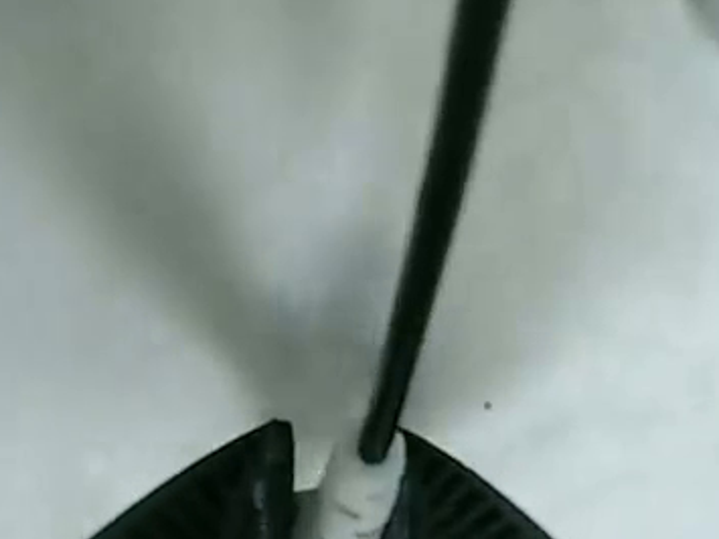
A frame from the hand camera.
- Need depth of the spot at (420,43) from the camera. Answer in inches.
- about 3.6 inches
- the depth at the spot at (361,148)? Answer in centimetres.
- about 10.0 centimetres
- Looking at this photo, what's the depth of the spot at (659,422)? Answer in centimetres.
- about 11.3 centimetres
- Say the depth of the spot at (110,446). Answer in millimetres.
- about 143 millimetres
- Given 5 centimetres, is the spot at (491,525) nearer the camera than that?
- no
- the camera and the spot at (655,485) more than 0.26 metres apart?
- no
